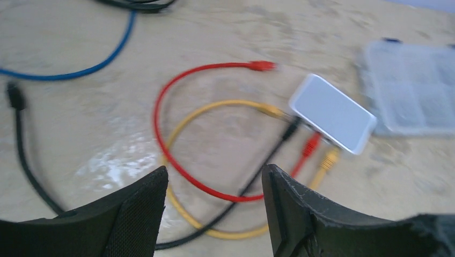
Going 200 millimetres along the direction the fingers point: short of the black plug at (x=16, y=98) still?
No.
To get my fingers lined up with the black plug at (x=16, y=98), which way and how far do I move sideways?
Left 22.6 centimetres.
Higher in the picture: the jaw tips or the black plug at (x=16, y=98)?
The black plug at (x=16, y=98).
